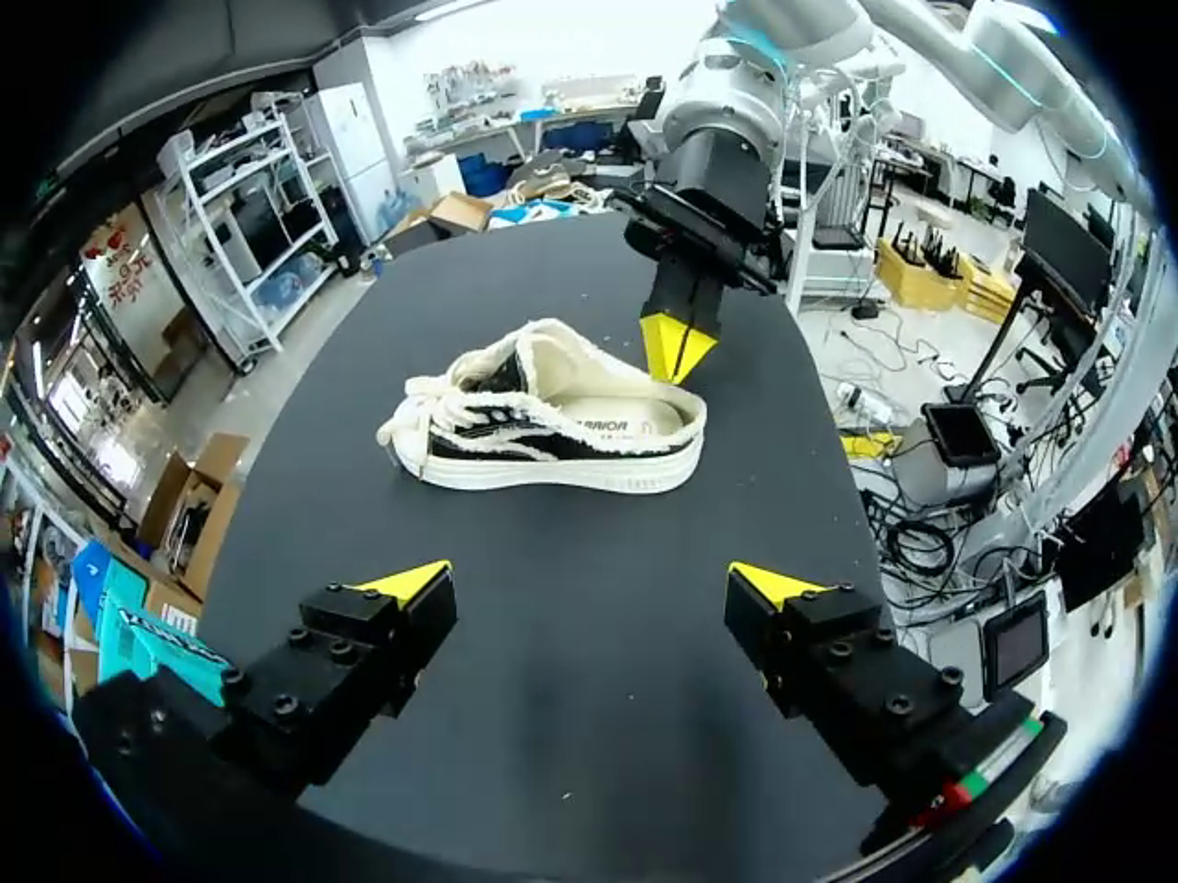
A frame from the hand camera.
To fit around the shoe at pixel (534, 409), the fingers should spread 12 centimeters.
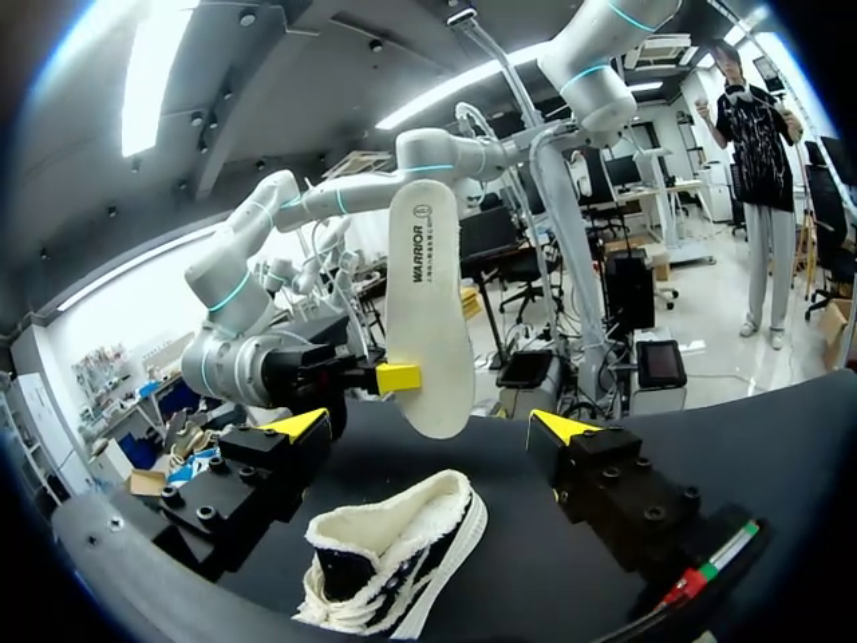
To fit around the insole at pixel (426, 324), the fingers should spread 7 centimeters.
